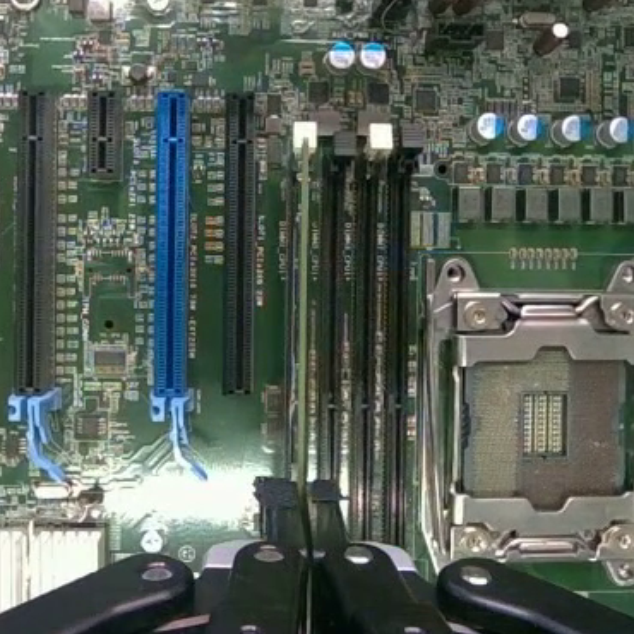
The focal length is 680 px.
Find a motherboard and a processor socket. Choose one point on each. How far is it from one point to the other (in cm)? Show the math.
Motherboard: at (155, 247), depth ≈ 20.6 cm
Processor socket: at (547, 456), depth ≈ 21.3 cm
Gap across the image ≈ 14.0 cm
Depth gap = 21.3 - 20.6 = 0.7 cm
Straight-line distance = √(gap across the image² + depth gap²) = √(14.0² + 0.7²) = 14.0 cm
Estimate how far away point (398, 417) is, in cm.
21.2
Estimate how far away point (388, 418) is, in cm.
21.2
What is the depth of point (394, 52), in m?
0.21
